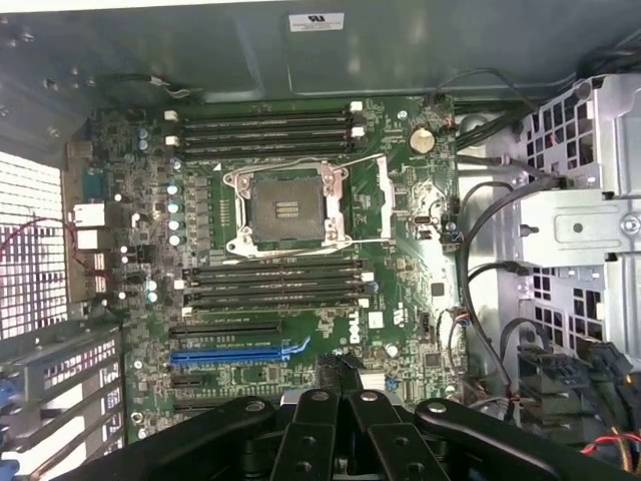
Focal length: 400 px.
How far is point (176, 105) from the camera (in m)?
0.32
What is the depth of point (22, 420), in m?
0.22
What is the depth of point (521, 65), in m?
0.28
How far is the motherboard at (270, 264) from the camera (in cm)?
32.6
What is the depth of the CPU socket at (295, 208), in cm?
32.6
